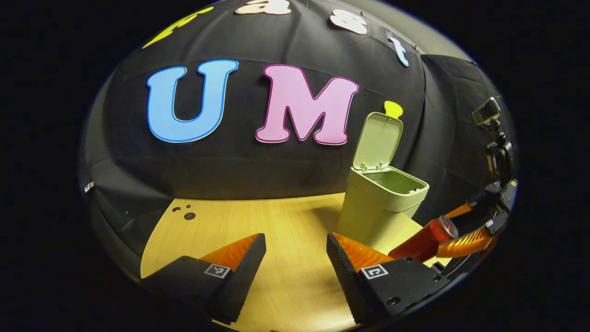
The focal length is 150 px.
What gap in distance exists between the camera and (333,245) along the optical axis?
0.116 m

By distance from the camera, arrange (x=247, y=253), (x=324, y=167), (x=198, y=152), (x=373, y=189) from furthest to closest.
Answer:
(x=324, y=167)
(x=198, y=152)
(x=373, y=189)
(x=247, y=253)

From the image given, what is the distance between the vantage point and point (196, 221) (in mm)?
420

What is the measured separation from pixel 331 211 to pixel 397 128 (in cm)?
44.2

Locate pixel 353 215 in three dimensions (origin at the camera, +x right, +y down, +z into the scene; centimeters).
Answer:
(16.3, 14.4, 37.8)

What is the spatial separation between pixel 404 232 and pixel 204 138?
835mm

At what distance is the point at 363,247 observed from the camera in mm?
103

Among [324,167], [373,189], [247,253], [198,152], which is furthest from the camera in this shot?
[324,167]

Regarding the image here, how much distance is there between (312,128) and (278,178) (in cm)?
24.7

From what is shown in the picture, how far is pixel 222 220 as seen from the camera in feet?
1.501

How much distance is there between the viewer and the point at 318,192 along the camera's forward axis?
2.129ft

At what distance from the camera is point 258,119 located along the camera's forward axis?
41.9 centimetres

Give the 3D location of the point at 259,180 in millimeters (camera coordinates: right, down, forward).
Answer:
(-135, 44, 547)

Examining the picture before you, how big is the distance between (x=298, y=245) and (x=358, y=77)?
27.23 inches

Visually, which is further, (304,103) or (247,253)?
(304,103)

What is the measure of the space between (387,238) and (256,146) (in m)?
0.509

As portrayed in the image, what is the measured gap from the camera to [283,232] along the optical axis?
1.473ft

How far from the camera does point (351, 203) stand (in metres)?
0.386

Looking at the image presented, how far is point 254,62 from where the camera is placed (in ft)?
1.031

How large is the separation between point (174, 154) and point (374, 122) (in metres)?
0.645

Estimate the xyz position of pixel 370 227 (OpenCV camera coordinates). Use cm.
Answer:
(18.5, 16.1, 30.7)

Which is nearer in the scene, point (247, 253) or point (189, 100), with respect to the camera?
point (247, 253)

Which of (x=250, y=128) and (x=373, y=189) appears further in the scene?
(x=250, y=128)
